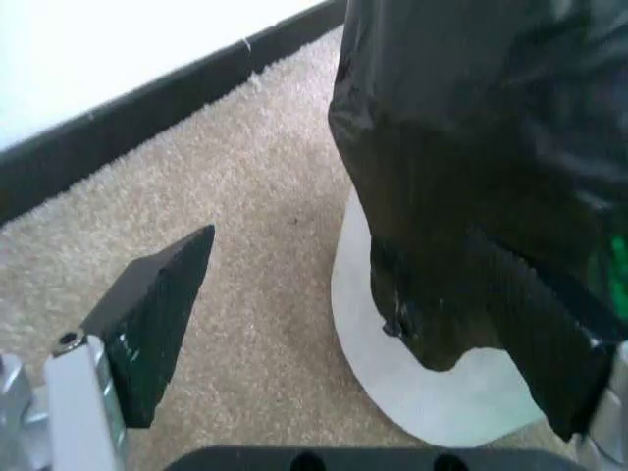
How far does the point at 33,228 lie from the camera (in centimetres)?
29.9

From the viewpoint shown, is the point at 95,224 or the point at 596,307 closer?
the point at 596,307

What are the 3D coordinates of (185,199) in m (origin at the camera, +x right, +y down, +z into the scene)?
(-0.145, -0.033, 0.367)

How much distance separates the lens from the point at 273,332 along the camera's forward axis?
12.09 inches

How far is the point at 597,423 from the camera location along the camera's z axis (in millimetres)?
71

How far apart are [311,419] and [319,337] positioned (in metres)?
0.061

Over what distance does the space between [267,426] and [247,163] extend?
0.833 ft

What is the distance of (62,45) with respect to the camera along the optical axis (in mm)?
281

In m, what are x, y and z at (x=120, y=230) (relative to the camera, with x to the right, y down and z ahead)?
(-0.197, -0.006, 0.325)

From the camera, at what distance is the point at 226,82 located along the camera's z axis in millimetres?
474

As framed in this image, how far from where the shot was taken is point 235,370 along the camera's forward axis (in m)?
0.281

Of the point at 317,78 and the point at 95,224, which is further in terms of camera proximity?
the point at 317,78

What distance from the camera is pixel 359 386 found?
29.6 centimetres

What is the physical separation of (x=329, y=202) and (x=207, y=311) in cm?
18.9

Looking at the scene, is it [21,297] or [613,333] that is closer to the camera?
[613,333]

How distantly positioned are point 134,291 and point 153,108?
0.356m

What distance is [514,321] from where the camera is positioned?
9.5 cm
